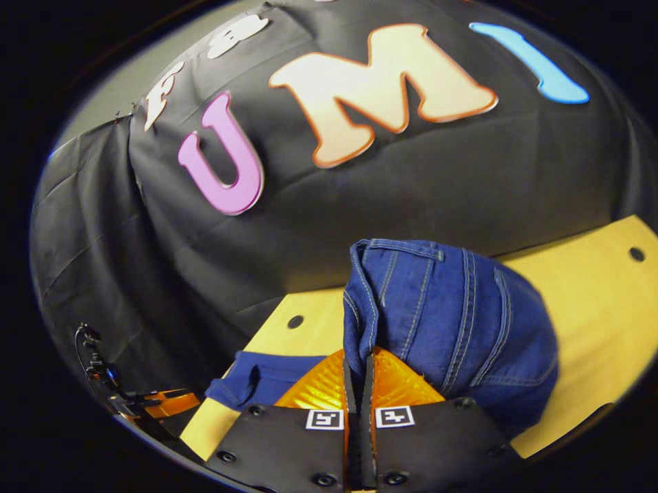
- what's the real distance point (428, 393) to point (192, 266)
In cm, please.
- 92.2 cm.
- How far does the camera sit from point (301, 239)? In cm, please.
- 50.3 cm.
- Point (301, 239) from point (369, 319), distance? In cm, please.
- 39.5 cm.
